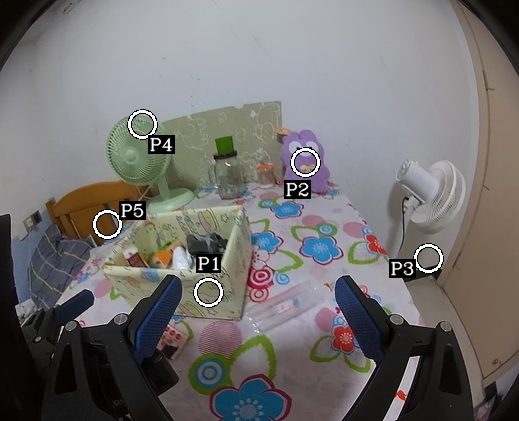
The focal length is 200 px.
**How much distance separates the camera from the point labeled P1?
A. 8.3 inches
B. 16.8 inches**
A. 8.3 inches

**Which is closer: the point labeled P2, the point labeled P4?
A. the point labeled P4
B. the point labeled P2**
A. the point labeled P4

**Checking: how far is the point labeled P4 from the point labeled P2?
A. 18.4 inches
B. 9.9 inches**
A. 18.4 inches

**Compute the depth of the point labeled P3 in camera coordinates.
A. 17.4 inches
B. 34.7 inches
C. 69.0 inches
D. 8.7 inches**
B. 34.7 inches

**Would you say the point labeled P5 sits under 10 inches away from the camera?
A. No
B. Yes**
A. No

